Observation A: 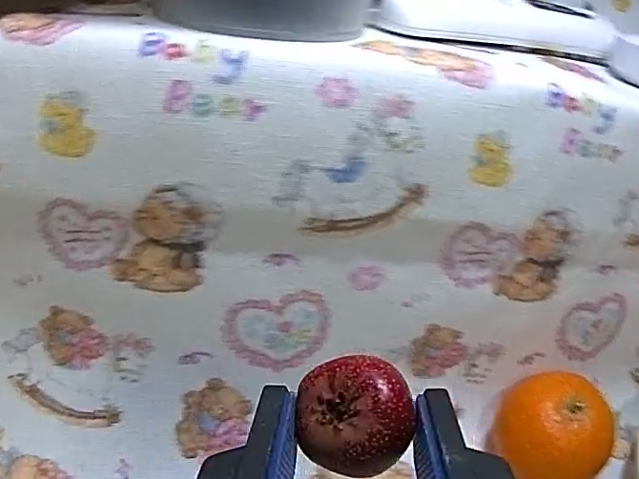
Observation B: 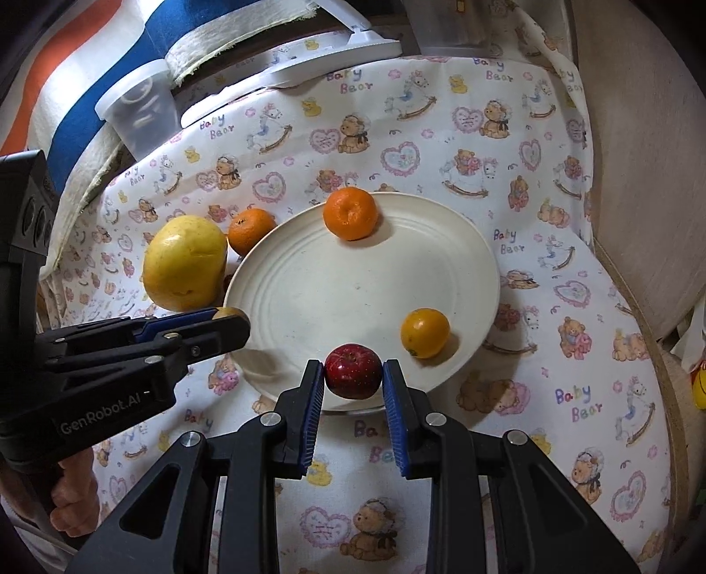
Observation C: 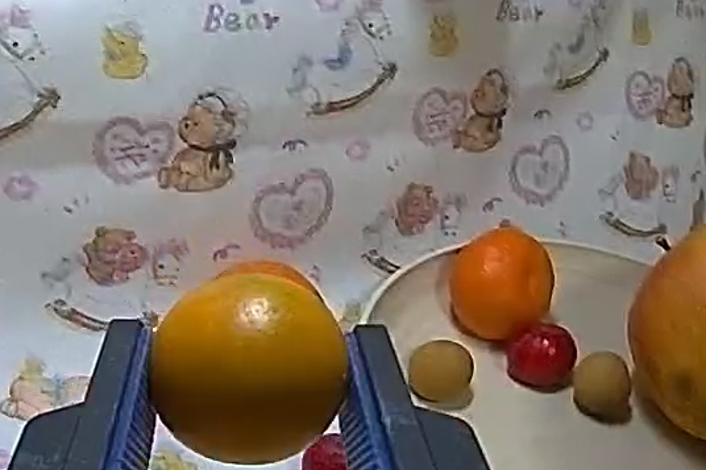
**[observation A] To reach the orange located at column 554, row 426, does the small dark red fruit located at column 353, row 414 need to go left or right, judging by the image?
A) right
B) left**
A)

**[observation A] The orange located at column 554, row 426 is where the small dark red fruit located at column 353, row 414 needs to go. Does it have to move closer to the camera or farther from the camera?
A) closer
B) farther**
B)

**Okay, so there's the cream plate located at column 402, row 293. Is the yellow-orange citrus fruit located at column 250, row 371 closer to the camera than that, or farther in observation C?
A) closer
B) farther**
A)

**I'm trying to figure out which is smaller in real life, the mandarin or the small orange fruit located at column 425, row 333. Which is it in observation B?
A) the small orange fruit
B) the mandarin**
A)

